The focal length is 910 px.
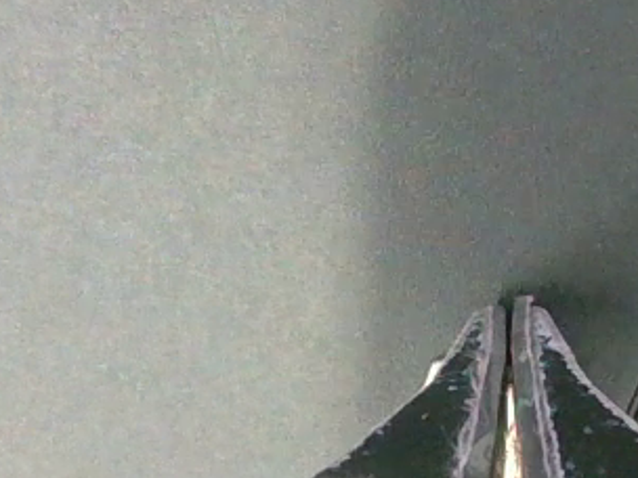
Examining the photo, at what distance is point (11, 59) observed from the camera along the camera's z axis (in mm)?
177

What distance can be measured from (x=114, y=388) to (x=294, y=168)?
0.191 feet

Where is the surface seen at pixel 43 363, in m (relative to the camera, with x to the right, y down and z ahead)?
(-0.051, 0.024, 0.190)

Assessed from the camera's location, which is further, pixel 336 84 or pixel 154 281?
pixel 154 281

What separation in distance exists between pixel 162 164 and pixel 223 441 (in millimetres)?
53

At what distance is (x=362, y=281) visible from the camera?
0.533 ft

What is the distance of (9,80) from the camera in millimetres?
178

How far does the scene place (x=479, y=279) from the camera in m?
0.155

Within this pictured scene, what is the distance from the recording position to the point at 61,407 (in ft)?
0.626

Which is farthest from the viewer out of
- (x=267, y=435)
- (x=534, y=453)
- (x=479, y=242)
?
(x=267, y=435)

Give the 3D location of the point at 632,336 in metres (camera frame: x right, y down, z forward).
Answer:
(0.053, 0.017, 0.147)

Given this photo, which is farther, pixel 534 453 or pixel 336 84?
pixel 336 84

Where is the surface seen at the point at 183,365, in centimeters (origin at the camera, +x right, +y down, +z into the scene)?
(-2.4, 2.4, 17.9)

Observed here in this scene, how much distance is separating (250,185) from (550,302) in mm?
57

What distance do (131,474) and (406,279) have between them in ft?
0.231

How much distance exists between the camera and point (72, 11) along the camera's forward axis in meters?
0.171

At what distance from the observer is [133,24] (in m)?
0.167

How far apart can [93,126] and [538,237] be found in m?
0.083

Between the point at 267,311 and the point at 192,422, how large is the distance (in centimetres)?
2.8

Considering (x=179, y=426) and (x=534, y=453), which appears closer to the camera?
(x=534, y=453)

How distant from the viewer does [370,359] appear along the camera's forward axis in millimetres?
165

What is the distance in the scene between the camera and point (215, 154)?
0.167m

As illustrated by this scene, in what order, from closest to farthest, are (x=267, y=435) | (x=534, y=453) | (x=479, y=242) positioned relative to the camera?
(x=534, y=453) → (x=479, y=242) → (x=267, y=435)
